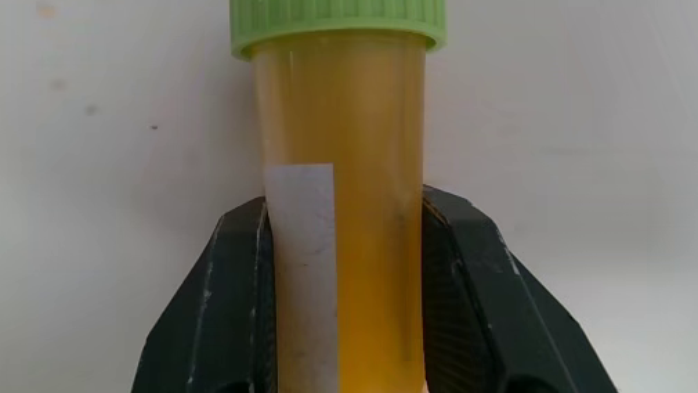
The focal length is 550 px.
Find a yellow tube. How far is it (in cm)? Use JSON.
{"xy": [337, 93], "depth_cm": 7.7}
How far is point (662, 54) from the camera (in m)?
0.10
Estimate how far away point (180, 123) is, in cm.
10.6
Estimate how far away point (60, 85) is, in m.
0.11
